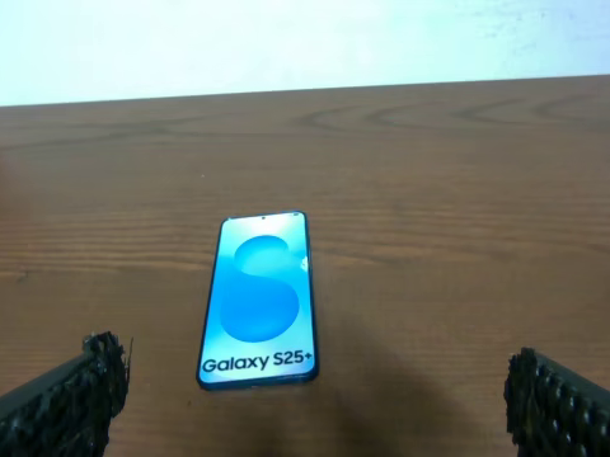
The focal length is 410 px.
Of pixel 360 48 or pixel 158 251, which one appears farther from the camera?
pixel 360 48

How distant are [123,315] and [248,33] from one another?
1.318ft

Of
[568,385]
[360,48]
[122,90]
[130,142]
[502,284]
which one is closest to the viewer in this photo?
[568,385]

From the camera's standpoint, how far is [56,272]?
0.345 meters

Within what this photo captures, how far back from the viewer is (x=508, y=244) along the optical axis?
1.066 feet

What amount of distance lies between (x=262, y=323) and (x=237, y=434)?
2.78 inches

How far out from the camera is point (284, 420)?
0.775 feet

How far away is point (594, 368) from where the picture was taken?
24.2 cm

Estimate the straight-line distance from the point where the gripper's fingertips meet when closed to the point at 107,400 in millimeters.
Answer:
49

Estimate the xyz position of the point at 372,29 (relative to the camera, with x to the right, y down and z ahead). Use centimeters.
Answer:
(8.8, -25.7, 52.9)

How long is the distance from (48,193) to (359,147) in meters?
0.332

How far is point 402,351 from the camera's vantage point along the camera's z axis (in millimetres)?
263

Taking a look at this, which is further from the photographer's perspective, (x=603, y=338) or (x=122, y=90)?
(x=122, y=90)

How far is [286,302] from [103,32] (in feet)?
1.575

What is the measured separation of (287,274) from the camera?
1.003 ft

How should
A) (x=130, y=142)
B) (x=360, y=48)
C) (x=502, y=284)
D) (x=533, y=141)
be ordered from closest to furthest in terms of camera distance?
(x=502, y=284), (x=533, y=141), (x=130, y=142), (x=360, y=48)

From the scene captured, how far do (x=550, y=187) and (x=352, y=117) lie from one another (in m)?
0.237

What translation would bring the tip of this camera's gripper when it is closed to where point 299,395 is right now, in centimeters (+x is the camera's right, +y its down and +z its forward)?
(-0.5, 6.6, 15.2)

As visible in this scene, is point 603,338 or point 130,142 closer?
point 603,338

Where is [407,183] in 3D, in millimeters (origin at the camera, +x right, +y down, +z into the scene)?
(99, -44, 396)

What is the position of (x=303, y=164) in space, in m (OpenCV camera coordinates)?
(-0.002, -0.068, 0.436)

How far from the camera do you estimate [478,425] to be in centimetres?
22.4

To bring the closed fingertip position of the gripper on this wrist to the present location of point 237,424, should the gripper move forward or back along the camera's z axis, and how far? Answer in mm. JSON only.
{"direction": "forward", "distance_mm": 142}

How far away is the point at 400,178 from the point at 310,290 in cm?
17.0

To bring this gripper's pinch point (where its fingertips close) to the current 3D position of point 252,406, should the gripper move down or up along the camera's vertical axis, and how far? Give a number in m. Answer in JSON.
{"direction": "down", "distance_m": 0.072}

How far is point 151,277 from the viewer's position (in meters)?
0.332

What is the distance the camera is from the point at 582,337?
258 mm
